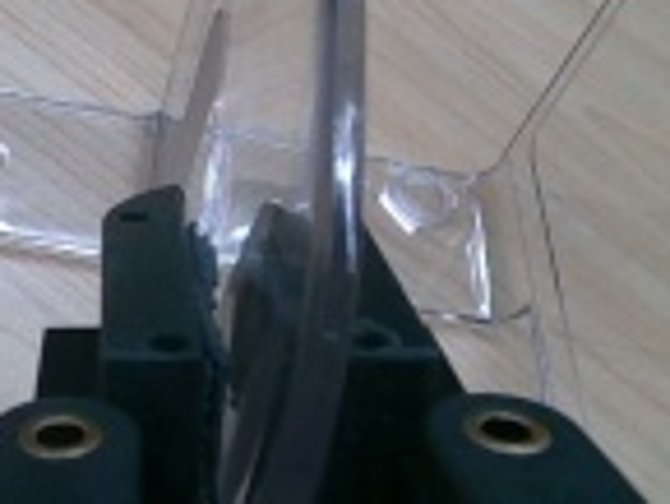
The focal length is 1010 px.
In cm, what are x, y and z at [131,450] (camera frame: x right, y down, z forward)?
(-1.4, 1.3, 6.8)

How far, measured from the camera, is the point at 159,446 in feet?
0.246

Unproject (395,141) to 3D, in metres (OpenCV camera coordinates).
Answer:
(0.014, -0.028, 0.256)

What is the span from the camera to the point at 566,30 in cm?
30.4

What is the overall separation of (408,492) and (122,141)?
0.166 meters

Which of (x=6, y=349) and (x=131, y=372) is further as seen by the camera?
(x=6, y=349)

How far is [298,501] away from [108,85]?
0.596 ft

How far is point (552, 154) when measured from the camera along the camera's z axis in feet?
0.885

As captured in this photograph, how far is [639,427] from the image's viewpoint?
22.5 cm

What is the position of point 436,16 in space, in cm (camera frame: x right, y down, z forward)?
(2.7, -6.7, 29.0)

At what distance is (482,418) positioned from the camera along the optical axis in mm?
75

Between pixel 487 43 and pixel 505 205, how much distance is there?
59 mm

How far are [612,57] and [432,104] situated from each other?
66 millimetres

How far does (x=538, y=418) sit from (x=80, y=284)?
0.465 feet

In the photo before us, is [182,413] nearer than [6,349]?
Yes

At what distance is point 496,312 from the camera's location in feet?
0.763

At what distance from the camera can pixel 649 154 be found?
28.1cm

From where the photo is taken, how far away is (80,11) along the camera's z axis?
248 millimetres

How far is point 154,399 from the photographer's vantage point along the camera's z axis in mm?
75

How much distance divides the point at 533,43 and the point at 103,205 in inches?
5.54
